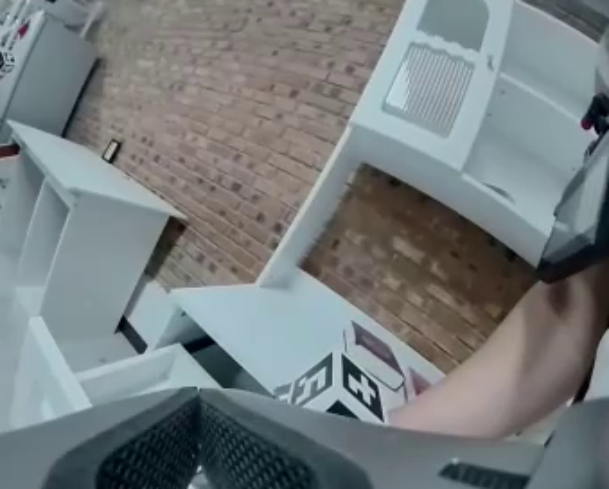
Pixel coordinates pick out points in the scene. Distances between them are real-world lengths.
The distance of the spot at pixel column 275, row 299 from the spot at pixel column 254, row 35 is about 126.4 centimetres.
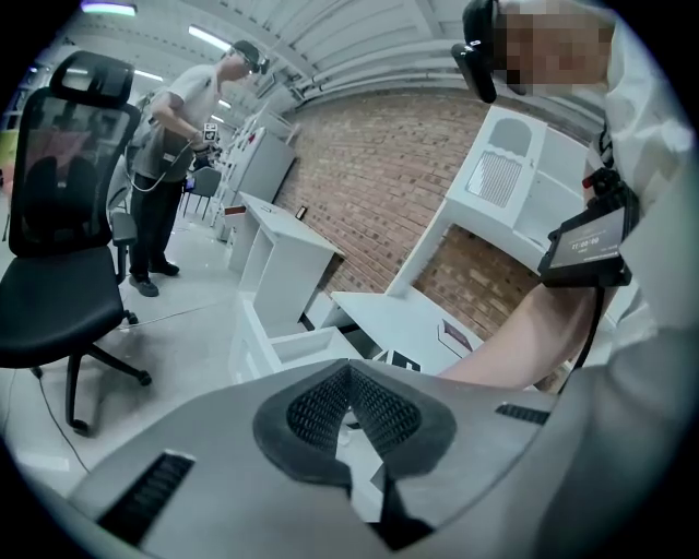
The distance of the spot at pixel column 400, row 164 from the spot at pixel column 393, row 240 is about 60.5 centimetres.
